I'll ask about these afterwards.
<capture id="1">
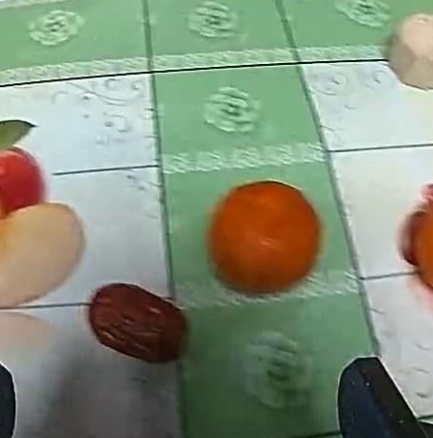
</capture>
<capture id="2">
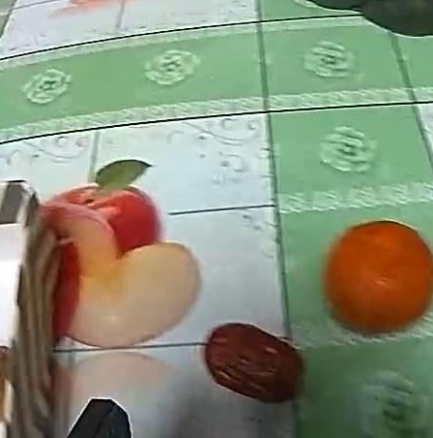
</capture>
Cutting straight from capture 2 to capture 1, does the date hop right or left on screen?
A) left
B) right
A) left
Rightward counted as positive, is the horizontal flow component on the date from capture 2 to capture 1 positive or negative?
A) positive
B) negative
B) negative
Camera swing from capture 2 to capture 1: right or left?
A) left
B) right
B) right
